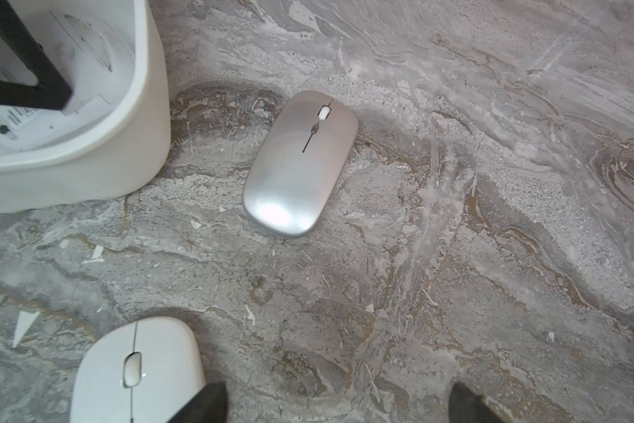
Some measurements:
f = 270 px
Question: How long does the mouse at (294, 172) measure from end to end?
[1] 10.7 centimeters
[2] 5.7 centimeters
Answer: 1

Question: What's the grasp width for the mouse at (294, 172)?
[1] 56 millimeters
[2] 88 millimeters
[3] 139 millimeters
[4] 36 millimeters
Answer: 1

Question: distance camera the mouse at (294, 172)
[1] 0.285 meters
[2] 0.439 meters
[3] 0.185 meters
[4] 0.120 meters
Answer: 3

